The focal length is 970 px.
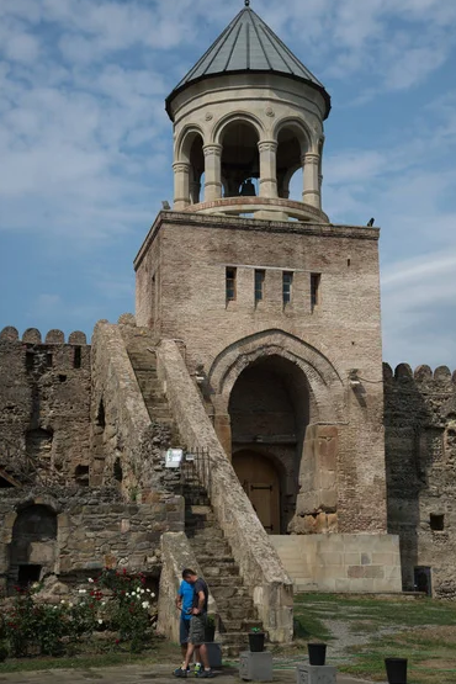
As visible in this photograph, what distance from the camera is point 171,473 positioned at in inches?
662

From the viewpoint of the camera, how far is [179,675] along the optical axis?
37.6 feet

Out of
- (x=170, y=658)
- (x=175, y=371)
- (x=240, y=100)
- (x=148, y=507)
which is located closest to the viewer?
(x=170, y=658)

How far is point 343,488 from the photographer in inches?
912

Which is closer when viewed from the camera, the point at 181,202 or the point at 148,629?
the point at 148,629

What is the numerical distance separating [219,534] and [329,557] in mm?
6714

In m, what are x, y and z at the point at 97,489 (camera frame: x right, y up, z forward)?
(-2.42, -2.75, 18.16)

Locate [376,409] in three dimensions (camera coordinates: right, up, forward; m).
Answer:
(3.63, -1.66, 23.79)

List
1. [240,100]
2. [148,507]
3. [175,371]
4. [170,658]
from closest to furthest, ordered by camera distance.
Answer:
[170,658] < [148,507] < [175,371] < [240,100]

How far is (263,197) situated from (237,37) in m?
5.17

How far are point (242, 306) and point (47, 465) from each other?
6852mm

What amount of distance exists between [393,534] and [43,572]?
12511 mm

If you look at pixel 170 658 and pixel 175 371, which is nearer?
pixel 170 658

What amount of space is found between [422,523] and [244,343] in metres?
8.31

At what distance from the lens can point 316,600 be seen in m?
19.5

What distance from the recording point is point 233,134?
87.7ft

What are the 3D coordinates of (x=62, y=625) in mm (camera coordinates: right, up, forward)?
(-2289, -3915, 13501)

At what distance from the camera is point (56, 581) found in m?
15.3

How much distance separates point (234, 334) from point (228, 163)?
22.2ft

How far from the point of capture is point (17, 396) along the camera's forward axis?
25689 mm

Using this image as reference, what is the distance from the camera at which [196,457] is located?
18.0m

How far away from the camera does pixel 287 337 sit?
933 inches

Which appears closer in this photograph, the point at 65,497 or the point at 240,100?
the point at 65,497
